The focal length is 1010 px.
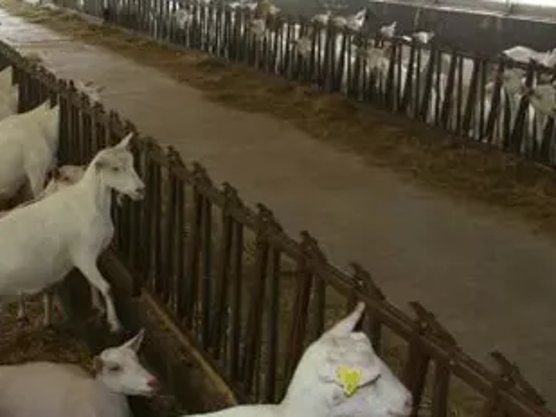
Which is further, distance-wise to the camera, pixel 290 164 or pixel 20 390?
pixel 290 164

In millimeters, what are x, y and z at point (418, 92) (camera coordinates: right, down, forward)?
(1722, -1445, 12771)

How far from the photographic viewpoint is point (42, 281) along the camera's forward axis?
21.7 feet

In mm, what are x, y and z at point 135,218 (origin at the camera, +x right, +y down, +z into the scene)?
(-1019, 72, 7200)

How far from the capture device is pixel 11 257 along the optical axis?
6.48 meters

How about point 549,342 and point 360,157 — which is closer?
point 549,342

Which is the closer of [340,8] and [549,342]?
[549,342]

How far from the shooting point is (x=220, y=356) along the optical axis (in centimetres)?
587

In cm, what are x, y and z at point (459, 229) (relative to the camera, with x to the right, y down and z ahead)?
(145, 16, 842)

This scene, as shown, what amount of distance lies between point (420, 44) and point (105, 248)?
6086mm

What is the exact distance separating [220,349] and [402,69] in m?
8.50

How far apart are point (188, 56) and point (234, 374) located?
44.9 feet

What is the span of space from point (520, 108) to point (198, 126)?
384 centimetres

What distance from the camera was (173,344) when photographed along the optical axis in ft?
20.1

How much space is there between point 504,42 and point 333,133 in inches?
337

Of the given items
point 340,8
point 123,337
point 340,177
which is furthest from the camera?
point 340,8

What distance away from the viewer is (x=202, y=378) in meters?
5.63

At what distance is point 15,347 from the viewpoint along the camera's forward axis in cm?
680

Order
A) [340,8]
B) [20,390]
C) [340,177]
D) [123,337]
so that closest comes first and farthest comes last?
[20,390]
[123,337]
[340,177]
[340,8]

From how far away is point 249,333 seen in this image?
549cm

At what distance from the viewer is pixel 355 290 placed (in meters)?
4.26

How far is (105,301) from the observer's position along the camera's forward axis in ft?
22.9

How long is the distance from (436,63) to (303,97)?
252cm
